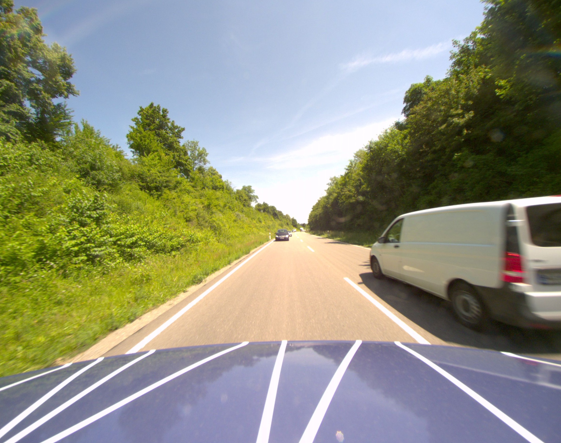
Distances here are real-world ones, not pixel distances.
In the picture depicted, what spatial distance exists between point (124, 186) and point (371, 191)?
79.2 feet

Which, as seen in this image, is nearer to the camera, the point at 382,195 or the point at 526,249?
the point at 526,249

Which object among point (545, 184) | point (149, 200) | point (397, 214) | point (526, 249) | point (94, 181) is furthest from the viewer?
point (149, 200)

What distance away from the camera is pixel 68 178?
49.0 ft

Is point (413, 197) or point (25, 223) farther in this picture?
point (413, 197)

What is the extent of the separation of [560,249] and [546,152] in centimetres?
1370

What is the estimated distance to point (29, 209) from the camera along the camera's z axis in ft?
30.7

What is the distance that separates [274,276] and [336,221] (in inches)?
1641

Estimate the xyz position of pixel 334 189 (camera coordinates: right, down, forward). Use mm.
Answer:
(13095, -7663, 53536)

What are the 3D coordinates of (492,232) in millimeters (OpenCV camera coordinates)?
(2693, 138, 2731)

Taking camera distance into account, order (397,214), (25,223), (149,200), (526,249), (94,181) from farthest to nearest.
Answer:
(149,200)
(397,214)
(94,181)
(25,223)
(526,249)

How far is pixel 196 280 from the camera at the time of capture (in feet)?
22.6

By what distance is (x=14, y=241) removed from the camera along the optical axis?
6.22 metres

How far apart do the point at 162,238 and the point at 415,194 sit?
18103 mm

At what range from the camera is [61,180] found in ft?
45.1

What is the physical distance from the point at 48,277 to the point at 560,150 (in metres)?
19.3

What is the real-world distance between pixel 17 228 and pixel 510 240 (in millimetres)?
12152

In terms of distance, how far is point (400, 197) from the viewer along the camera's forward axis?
19.9 meters

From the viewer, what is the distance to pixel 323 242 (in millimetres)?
23432

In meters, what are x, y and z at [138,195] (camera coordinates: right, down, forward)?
(-12.66, -2.26, 20.04)

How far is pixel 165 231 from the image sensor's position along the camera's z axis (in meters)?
14.4

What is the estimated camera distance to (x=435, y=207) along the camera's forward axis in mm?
15920

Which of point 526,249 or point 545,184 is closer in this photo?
point 526,249
